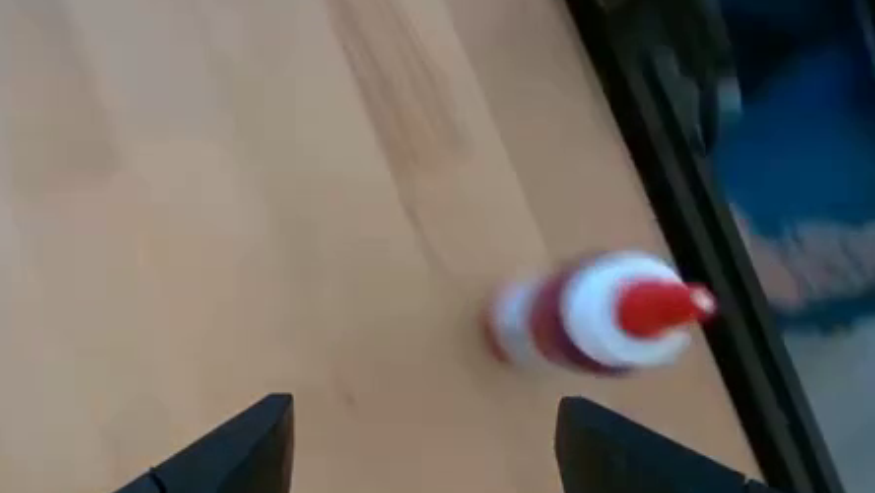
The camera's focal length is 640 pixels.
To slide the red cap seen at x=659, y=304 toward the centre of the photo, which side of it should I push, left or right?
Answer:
Right
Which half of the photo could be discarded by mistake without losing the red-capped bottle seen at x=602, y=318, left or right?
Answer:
Left
